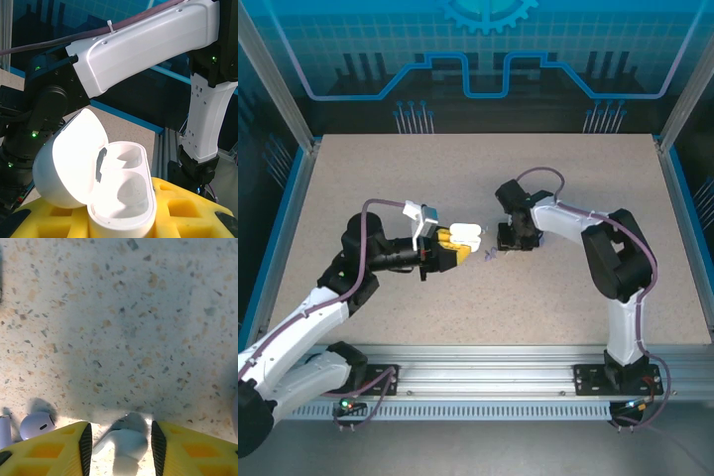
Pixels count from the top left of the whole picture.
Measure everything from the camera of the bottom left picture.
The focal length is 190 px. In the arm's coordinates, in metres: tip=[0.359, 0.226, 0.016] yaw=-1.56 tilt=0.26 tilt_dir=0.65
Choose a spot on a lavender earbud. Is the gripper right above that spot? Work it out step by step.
Lavender earbud: at (36, 425)
Going straight down, the gripper lands at: (122, 429)
Error right in the picture ≈ -0.042 m
Error up in the picture ≈ 0.001 m
Picture right, in the arm's axes = (cos(yaw), sin(yaw)) = (cos(-1.56), sin(-1.56)) = (0.011, -1.000)
Picture up, in the arm's axes = (-sin(yaw), cos(yaw)) = (1.000, 0.011)
Move = error right * picture right + error up * picture up = -0.042 * (0.011, -1.000) + 0.001 * (1.000, 0.011) = (0.001, 0.042) m
Goal = tip + move = (0.359, 0.226) + (0.001, 0.042) = (0.360, 0.268) m
Distance to move = sqrt(0.001^2 + 0.042^2) = 0.042 m
Lined up (within 0.02 m)? 0.042 >= 0.02, so no
